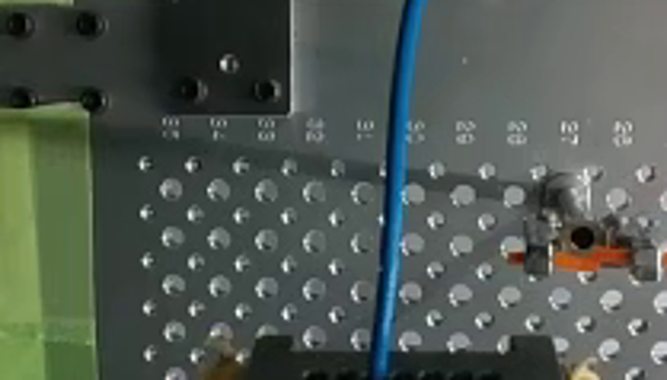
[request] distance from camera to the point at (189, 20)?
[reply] Maybe 0.389 m.
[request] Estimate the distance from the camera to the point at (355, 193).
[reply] Close to 0.386 m.
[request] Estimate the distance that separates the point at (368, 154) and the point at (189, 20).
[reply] Straight line: 0.087 m.
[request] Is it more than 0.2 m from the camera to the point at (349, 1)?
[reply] yes
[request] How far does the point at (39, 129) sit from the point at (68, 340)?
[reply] It's about 0.089 m.
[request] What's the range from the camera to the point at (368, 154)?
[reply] Around 0.384 m.
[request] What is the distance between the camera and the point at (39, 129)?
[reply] Roughly 0.407 m.
